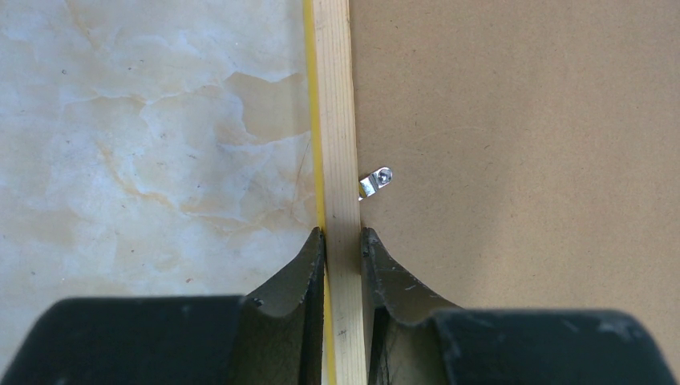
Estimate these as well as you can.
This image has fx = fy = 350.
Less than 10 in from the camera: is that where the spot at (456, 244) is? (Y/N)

Y

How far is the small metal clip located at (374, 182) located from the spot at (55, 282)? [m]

0.134

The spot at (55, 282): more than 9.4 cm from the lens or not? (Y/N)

Y

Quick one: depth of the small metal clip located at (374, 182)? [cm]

15.8

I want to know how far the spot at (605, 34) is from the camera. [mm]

179

